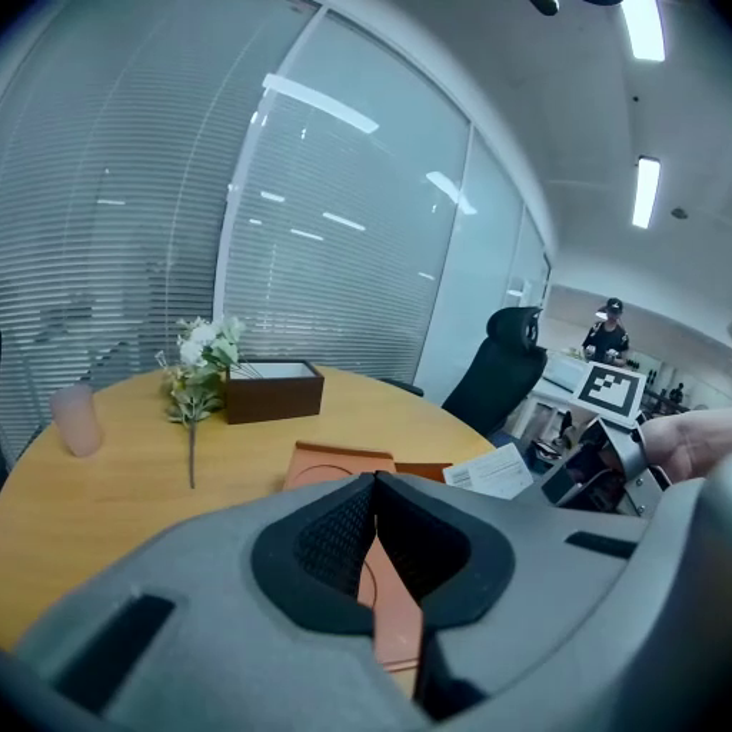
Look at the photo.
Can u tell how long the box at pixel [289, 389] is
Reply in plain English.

Best guess, 19.7 centimeters.

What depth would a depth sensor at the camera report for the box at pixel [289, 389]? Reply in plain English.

Close to 42.6 centimeters.

